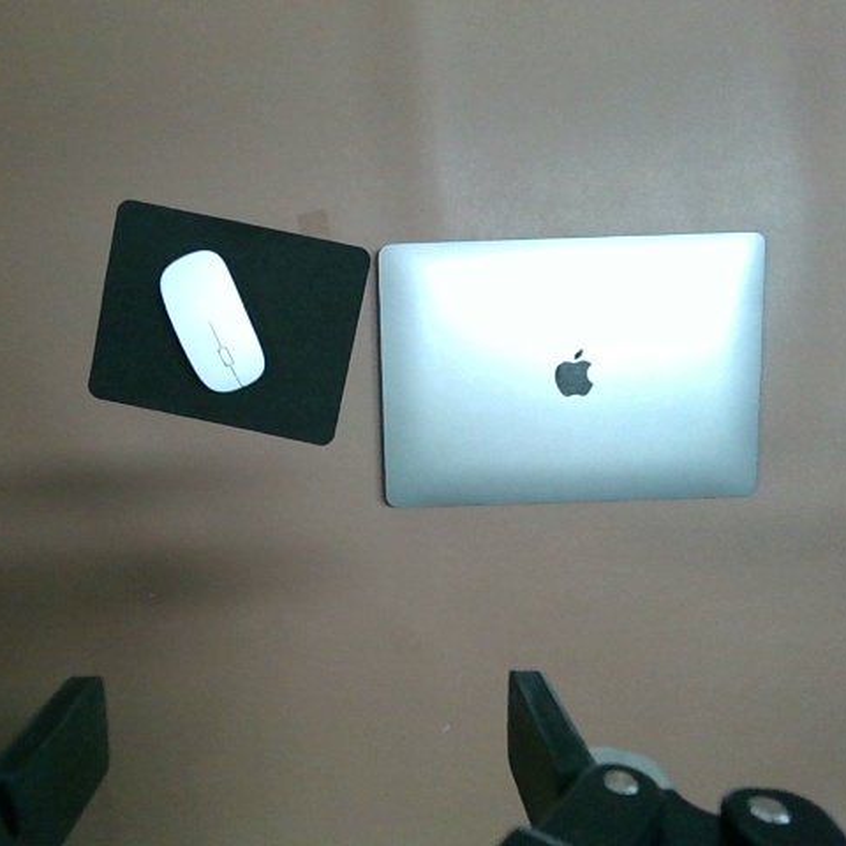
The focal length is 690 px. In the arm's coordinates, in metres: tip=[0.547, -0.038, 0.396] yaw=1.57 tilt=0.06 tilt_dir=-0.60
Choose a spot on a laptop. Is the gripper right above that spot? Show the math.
Laptop: at (563, 369)
Spot straight below the gripper: (359, 439)
Offset right in the image ≈ 0.163 m
Offset up in the image ≈ 0.055 m
Image right, in the arm's axes = (cos(yaw), sin(yaw)) = (cos(1.57), sin(1.57)) = (0.001, 1.000)
Image up, in the arm's axes = (-sin(yaw), cos(yaw)) = (-1.000, 0.001)
Move = offset right × image right + offset up × image up = 0.163 × (0.001, 1.000) + 0.055 × (-1.000, 0.001) = (-0.055, 0.163) m
Target = tip + move = (0.547, -0.038) + (-0.055, 0.163) = (0.492, 0.125) m
Length of the move = √((-0.055)² + 0.163²) = 0.172 m
Lined up (within 0.02 m)? 0.172 ≥ 0.02, so no
